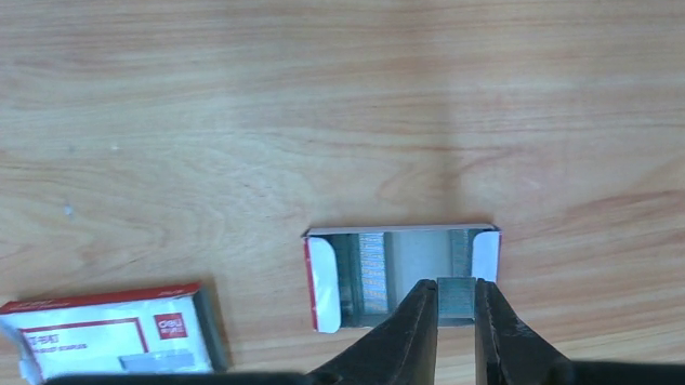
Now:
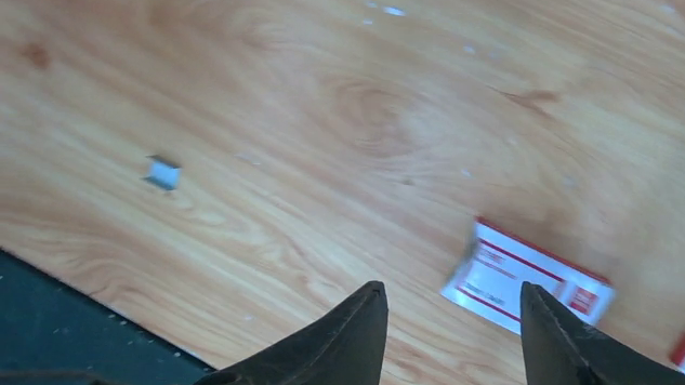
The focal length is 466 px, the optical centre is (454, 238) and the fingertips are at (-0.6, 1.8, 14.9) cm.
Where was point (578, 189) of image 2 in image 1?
[86, 211]
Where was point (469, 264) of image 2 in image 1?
[29, 359]
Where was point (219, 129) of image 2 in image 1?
out of view
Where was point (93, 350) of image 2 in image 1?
out of view
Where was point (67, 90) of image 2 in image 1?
out of view
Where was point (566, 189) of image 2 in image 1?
[75, 219]
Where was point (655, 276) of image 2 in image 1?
[239, 251]
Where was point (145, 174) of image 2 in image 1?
out of view
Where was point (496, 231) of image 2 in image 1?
[29, 312]
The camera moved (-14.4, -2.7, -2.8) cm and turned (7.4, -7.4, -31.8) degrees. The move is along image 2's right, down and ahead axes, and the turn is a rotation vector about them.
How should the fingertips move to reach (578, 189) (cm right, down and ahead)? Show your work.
Match in image 1: (86, 211)
Lens distortion: small
Corrected for the turn = (86, 211) rotated by (-7.4, 7.4, 31.8) degrees = (225, 113)
Disparity in x = 225 - 578 = -353 px
Pixels from centre = 225 - 454 = -229 px
Depth = (focal length * move right - pixels from centre * move ahead) / disparity = (466 * (-14.4) - (-229) * (-2.8)) / (-353) = (-6710.4 - 641.2) / (-353) = -7351.6 / (-353) = 20.8 cm
Right of the camera = (x - centre x) * depth / focal length = (578 - 454) * 20.8 / 466 = 5.5 cm
Down from the camera = (y - centre y) * depth / focal length = (189 - 238) * 20.8 / 466 = -2.2 cm
Offset = (right, down, depth) - fingertips = (5.5, -2.2, 20.8) - (-0.6, 1.8, 14.9) = (6.1, -4.0, 5.9) cm
Between the fingers? no
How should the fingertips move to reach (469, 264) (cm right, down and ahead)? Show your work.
Match in image 1: (29, 359)
Lens distortion: small
Corrected for the turn = (29, 359) rotated by (-7.4, 7.4, 31.8) degrees = (108, 198)
Disparity in x = 108 - 469 = -361 px
Pixels from centre = 108 - 454 = -346 px
Depth = (focal length * move right - pixels from centre * move ahead) / disparity = (466 * (-14.4) - (-346) * (-2.8)) / (-361) = (-6710.4 - 968.8) / (-361) = -7679.2 / (-361) = 21.3 cm
Right of the camera = (x - centre x) * depth / focal length = (469 - 454) * 21.3 / 466 = 0.7 cm
Down from the camera = (y - centre y) * depth / focal length = (264 - 238) * 21.3 / 466 = 1.2 cm
Offset = (right, down, depth) - fingertips = (0.7, 1.2, 21.3) - (-0.6, 1.8, 14.9) = (1.3, -0.6, 6.4) cm
Between the fingers? no
